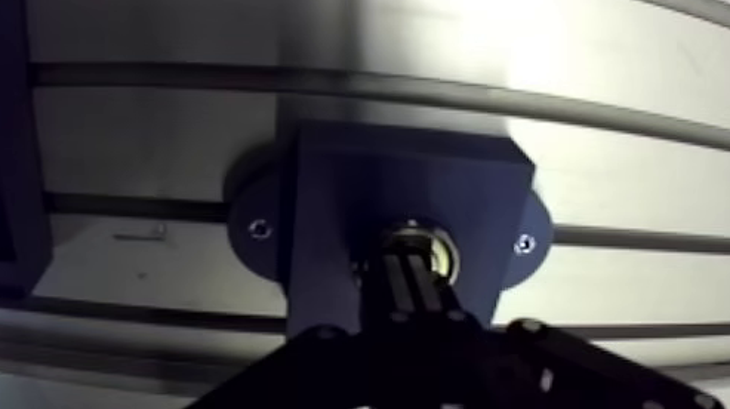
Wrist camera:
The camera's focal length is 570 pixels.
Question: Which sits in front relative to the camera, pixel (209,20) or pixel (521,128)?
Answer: Of the two, pixel (209,20) and pixel (521,128), the one nearest the camera is pixel (209,20).

